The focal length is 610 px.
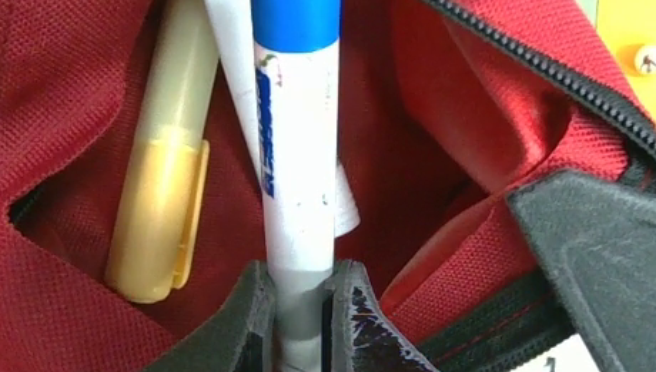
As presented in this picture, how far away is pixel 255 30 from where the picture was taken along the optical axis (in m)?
0.101

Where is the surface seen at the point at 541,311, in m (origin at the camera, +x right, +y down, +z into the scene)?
(0.043, 0.025, 0.122)

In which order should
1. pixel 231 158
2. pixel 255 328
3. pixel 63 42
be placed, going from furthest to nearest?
pixel 231 158, pixel 63 42, pixel 255 328

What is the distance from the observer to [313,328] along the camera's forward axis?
132 mm

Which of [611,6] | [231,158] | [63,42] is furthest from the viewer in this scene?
[611,6]

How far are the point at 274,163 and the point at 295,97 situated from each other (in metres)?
0.015

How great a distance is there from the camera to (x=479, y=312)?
0.419 ft

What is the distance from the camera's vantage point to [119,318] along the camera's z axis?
139 mm

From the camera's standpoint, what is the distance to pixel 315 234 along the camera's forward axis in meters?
0.123

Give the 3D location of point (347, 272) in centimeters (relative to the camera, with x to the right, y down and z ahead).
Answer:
(0.4, 1.9, 13.3)

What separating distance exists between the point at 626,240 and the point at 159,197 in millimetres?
106

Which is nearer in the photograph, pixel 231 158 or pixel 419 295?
pixel 419 295

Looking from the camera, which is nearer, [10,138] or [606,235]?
[606,235]

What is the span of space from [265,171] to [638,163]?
68 millimetres

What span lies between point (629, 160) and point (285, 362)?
80 mm

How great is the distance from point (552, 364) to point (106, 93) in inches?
25.97

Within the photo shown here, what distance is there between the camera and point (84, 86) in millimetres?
133

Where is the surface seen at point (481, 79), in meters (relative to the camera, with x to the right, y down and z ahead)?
(0.029, -0.020, 0.115)

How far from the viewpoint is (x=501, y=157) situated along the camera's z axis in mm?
121

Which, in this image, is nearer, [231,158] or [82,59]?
[82,59]

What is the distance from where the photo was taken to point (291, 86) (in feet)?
0.342

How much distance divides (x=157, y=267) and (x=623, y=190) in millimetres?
108

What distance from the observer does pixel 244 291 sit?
4.78 inches
